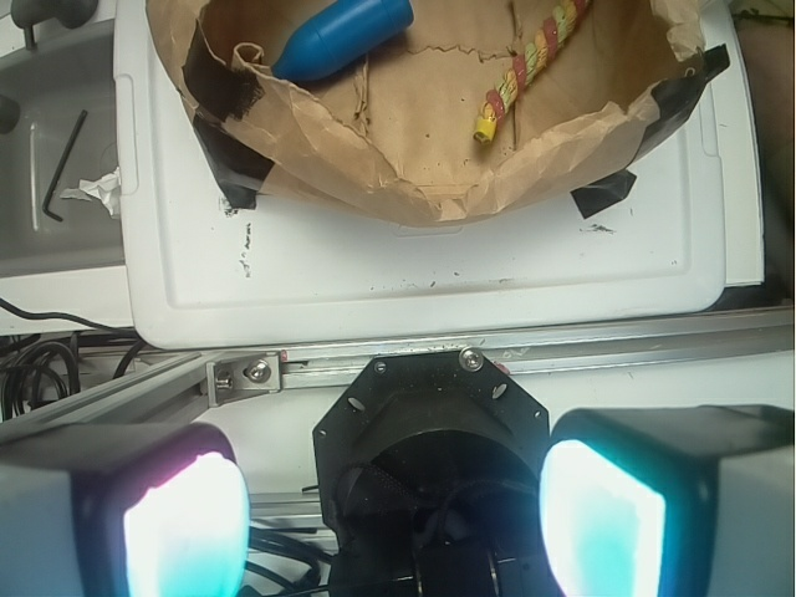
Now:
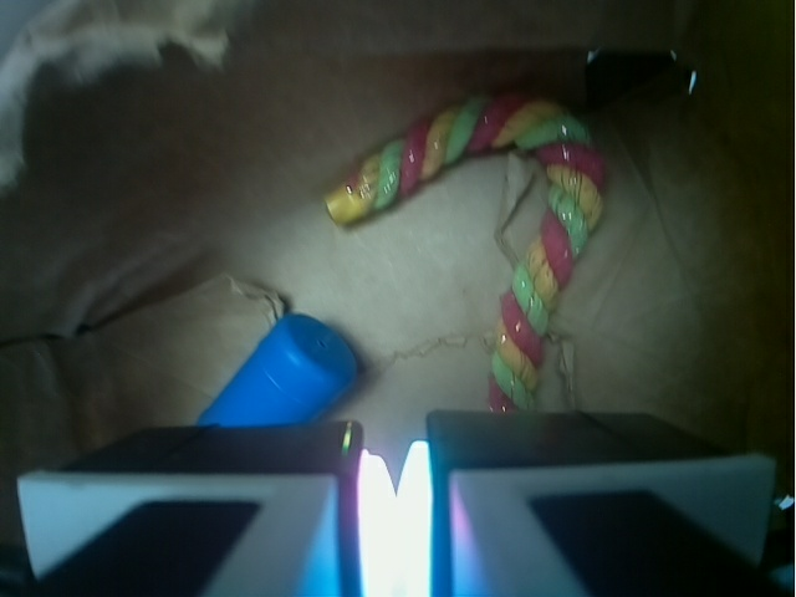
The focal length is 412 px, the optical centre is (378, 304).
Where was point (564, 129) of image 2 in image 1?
out of view
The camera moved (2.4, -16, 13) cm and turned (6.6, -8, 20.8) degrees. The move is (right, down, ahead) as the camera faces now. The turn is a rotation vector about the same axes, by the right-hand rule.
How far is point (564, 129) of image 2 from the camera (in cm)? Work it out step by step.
Same point in image 1: out of view, so can't triangulate
Depth ≈ 15.0 cm
